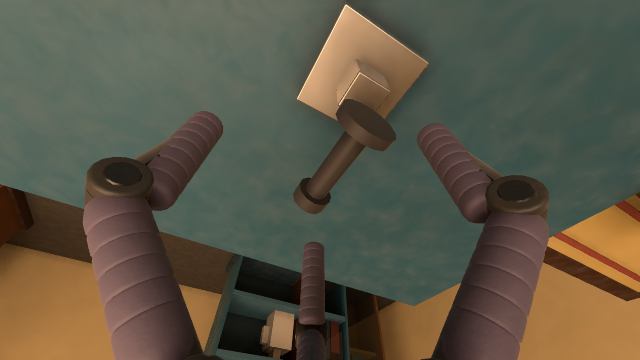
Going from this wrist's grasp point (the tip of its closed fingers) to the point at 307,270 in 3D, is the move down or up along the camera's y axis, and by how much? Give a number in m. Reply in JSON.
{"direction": "down", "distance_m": 0.054}

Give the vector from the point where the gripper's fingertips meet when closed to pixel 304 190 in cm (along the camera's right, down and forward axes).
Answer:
(-1.4, 1.1, 10.9)

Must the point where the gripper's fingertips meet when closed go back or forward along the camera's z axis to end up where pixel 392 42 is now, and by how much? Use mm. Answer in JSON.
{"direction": "forward", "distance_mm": 102}

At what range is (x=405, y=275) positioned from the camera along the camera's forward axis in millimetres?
569

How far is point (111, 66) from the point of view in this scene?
27.8cm

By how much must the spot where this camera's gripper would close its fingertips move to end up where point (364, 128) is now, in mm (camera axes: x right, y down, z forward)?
(33, -36, 45)

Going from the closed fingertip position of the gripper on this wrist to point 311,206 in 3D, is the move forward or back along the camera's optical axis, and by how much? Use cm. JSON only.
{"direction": "forward", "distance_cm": 10.6}

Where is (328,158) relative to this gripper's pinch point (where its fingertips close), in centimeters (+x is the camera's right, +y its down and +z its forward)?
(0.8, -1.8, 8.7)

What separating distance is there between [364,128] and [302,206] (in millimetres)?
101

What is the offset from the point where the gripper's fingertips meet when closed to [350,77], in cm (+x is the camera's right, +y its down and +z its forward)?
(2.9, -9.4, 9.6)

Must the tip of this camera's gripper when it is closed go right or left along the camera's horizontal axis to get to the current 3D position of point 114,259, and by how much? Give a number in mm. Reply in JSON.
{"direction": "left", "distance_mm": 43}

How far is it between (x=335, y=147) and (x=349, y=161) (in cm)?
1.7

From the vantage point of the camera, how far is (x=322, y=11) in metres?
0.241

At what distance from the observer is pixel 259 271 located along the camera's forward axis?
2002 mm

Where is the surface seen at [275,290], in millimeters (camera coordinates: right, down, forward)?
(-371, 921, 2057)

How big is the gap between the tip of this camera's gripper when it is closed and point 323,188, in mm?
101

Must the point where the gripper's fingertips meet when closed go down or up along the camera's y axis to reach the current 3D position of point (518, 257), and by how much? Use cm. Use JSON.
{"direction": "down", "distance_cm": 1.9}

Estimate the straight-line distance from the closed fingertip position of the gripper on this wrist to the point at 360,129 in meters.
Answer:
0.065

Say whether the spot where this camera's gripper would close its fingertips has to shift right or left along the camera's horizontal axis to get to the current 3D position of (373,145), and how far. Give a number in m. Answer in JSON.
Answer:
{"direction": "right", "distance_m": 0.040}
